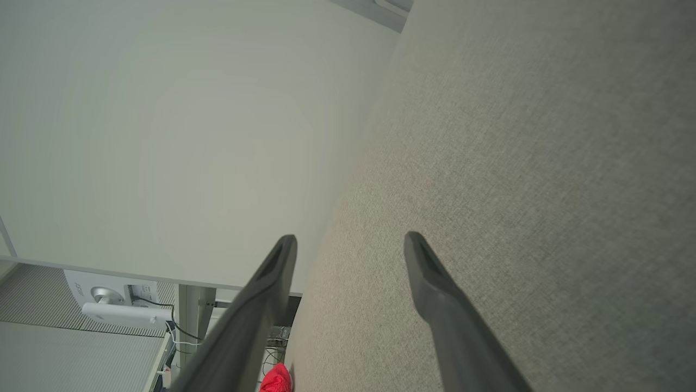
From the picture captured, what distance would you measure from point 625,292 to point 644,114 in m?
0.07

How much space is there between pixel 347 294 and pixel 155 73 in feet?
2.20

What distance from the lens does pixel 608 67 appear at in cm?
11.9

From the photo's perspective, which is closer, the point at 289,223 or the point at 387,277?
the point at 387,277

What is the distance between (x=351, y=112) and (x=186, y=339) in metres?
1.17

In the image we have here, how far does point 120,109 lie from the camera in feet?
2.05

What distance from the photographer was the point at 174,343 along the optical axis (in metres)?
1.11

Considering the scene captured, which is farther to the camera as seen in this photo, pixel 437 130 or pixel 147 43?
pixel 147 43

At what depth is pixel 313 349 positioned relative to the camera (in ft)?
1.39

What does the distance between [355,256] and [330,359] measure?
142 mm

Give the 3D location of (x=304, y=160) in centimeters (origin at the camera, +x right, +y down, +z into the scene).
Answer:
(-12.8, -16.9, 78.1)

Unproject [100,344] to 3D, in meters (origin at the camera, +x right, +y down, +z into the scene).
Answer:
(-1.572, 0.803, 1.634)

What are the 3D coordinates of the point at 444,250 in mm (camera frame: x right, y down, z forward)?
(70, 24, 194)

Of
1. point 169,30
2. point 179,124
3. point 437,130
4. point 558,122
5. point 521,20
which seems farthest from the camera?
point 179,124

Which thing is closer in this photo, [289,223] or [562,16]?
[562,16]

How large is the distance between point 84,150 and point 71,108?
0.349ft

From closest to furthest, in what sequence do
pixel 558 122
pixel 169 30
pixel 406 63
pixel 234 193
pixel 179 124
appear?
pixel 558 122 < pixel 406 63 < pixel 169 30 < pixel 179 124 < pixel 234 193

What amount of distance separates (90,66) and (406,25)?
0.69 m

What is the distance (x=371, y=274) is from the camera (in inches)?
11.23

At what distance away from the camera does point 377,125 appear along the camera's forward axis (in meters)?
0.37

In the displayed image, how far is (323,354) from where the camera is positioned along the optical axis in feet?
1.23

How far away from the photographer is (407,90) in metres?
0.30

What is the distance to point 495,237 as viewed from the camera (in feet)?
0.52
